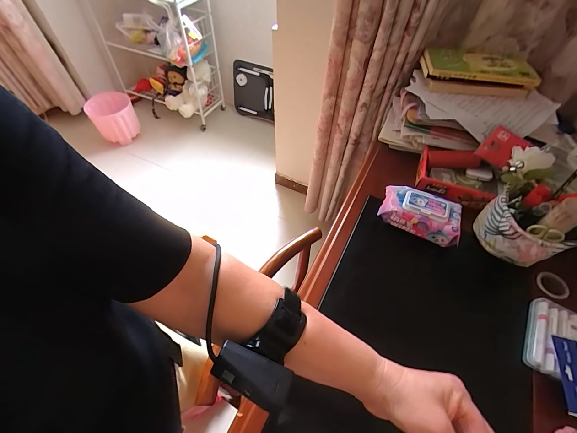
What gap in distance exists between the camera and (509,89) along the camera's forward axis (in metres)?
0.63

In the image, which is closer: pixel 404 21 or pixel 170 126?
pixel 404 21

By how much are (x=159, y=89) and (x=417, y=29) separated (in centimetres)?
158.9

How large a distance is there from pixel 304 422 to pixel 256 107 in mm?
1687

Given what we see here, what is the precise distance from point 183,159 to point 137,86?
51.7 centimetres

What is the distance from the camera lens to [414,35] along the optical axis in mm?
682

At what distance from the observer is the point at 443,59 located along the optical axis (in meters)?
0.68

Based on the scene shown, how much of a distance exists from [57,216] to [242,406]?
41.4 cm

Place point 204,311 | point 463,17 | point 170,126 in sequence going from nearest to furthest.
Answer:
point 204,311
point 463,17
point 170,126

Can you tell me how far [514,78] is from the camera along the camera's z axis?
2.028ft

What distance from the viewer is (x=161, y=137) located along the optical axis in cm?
190.9

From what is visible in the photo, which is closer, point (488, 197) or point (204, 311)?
point (204, 311)

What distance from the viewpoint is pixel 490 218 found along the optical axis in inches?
22.97

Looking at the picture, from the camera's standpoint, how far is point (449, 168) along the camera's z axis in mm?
704

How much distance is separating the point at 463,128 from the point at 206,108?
5.222 ft

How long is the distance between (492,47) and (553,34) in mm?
112

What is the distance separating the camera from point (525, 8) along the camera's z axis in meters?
0.61

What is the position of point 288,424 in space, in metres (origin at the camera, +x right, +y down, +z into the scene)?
(-0.001, 0.457, 0.618)

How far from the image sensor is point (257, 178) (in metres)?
1.75

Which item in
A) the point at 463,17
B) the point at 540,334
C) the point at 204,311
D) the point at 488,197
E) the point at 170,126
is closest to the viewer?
the point at 204,311

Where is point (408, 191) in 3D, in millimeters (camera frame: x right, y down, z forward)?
(271, -57, 637)

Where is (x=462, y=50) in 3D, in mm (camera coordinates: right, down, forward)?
(434, -413, 703)

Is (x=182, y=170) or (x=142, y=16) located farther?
(x=182, y=170)
